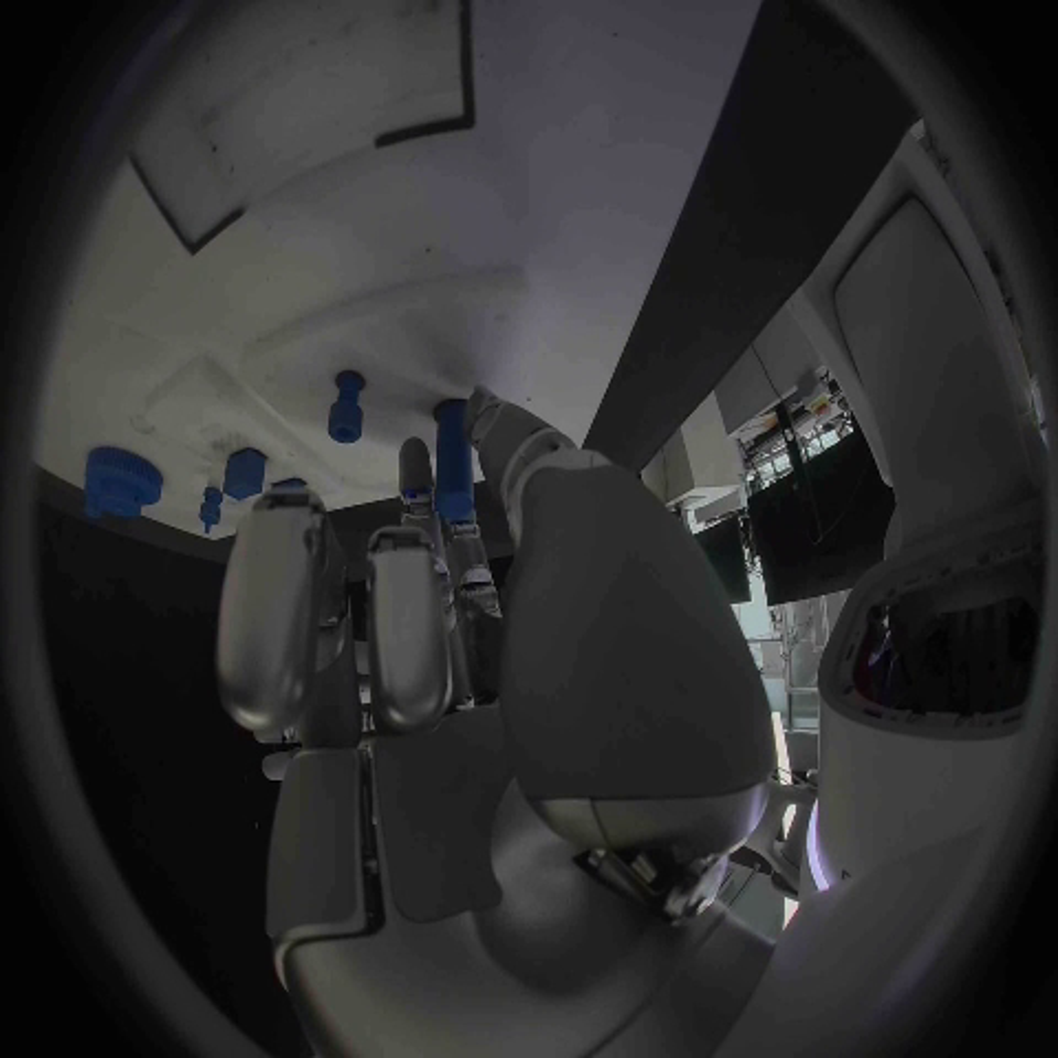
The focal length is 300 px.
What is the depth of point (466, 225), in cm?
6.7
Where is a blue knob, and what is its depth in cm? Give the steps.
Pixel: (347, 417)
Edges: (344, 444), (348, 371)
Size in the image = √((348 − 344)² + (444 − 371)²) = 73 px
Real size ≈ 2.3 cm
Depth = focal length × real size / size in the image = 300 × 2.3 / 73 = 9.5 cm
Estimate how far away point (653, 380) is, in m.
0.161
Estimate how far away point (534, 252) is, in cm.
7.9
